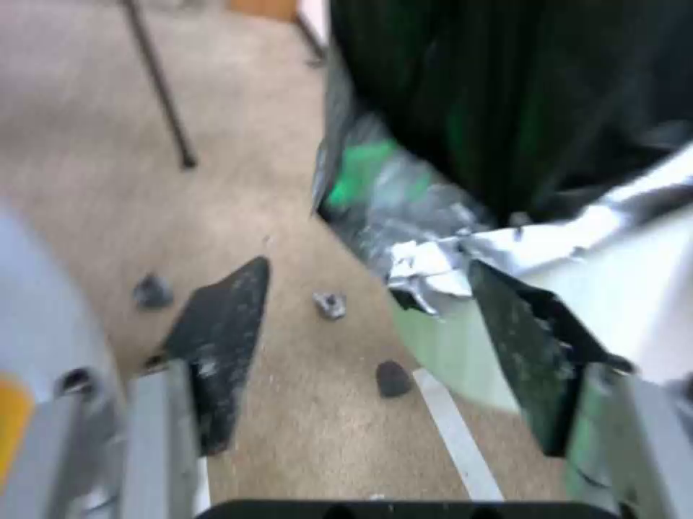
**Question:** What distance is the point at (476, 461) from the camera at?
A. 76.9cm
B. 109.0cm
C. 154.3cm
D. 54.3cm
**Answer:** D

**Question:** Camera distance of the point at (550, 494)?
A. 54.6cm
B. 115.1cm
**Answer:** A

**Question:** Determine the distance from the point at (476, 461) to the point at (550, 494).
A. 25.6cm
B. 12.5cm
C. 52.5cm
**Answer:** B

